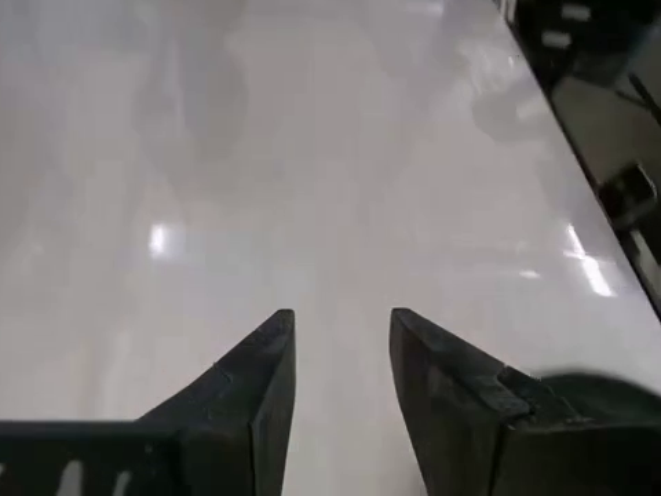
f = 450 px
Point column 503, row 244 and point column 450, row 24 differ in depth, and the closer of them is point column 503, row 244.
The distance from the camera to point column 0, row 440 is 3.3 centimetres.
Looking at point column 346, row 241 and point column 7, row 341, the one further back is point column 346, row 241.
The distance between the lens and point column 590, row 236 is 39.2 centimetres.
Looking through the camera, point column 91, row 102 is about 34.2 centimetres away.
